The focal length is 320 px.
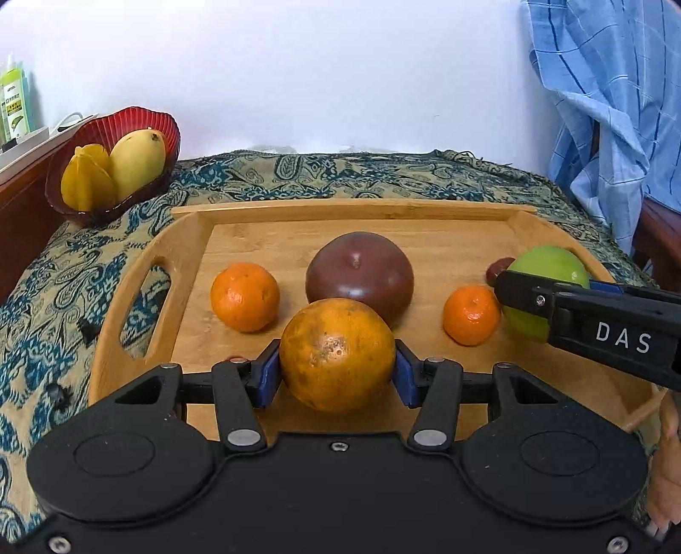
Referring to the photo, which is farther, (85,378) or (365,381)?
(85,378)

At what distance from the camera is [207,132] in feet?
1.745

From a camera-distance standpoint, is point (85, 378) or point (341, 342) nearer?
point (341, 342)

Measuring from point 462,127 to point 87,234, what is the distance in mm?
673

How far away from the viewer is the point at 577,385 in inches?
6.14

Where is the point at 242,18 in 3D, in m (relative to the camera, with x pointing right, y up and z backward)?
(-0.167, 0.435, -0.409)

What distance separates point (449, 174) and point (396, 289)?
0.341 meters

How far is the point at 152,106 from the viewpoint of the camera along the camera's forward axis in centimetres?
47.9

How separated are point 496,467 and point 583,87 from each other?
70.0cm

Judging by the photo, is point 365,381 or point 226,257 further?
point 226,257

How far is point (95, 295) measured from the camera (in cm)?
21.2

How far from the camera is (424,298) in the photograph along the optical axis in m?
0.216

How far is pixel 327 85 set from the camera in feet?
1.665

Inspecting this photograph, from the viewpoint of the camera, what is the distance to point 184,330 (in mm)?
185

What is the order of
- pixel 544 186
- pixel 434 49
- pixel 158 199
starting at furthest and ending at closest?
pixel 434 49, pixel 544 186, pixel 158 199

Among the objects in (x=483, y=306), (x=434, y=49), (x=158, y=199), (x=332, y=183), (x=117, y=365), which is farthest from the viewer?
(x=434, y=49)

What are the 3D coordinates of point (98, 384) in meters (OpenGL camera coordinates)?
(-0.122, -0.059, -0.119)

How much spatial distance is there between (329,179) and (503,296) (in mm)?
287

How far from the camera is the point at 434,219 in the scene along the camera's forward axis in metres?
0.296

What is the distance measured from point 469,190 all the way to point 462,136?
27.6 cm

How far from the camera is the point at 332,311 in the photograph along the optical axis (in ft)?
0.413

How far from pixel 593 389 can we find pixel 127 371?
0.289 meters

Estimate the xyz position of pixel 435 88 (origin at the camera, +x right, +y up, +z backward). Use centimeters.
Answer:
(18.6, 34.6, -51.9)
